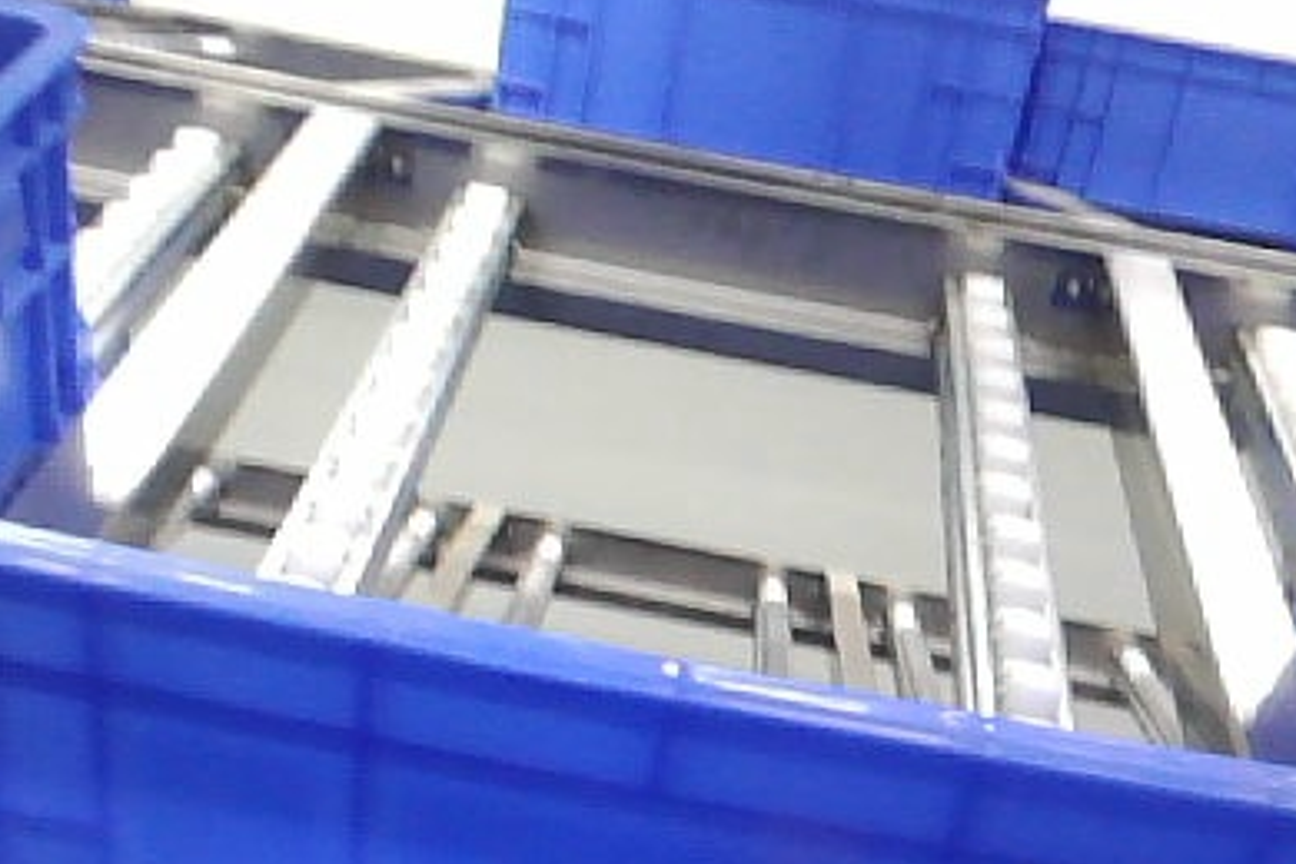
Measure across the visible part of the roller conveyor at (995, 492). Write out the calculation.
Physical size ≈ 4.1 cm
Edge pixels: (949, 499), (1034, 488)
Size in pixels = √((1034 − 949)² + (499 − 488)²) = 86 px
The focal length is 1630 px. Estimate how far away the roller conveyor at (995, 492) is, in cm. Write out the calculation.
Distance = focal length × physical size / size in pixels = 1630 × 4.1 / 86 = 77.7 cm
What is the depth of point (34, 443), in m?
0.663
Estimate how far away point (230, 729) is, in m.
0.389
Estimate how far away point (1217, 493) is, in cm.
78.2
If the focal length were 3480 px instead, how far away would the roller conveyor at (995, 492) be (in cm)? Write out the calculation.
Distance = focal length × physical size / size in pixels = 3480 × 4.1 / 86 = 165.9 cm
